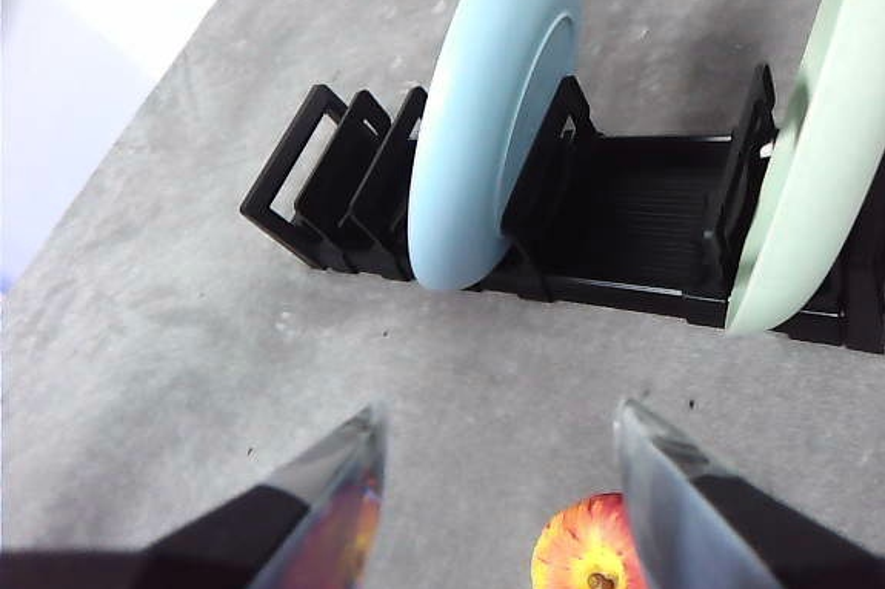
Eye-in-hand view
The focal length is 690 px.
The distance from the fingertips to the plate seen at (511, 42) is 199 mm.
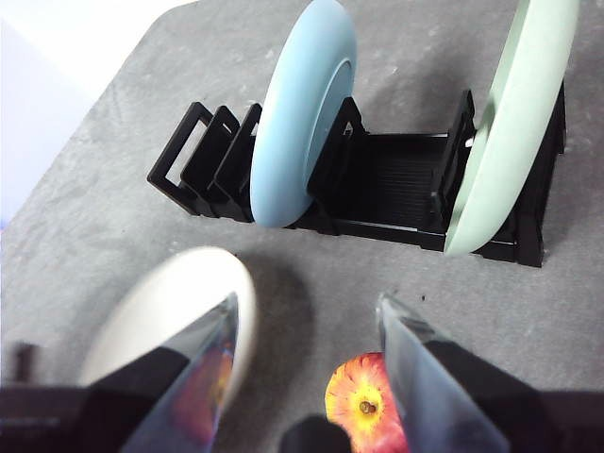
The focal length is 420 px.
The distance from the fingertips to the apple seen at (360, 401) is 162 mm.
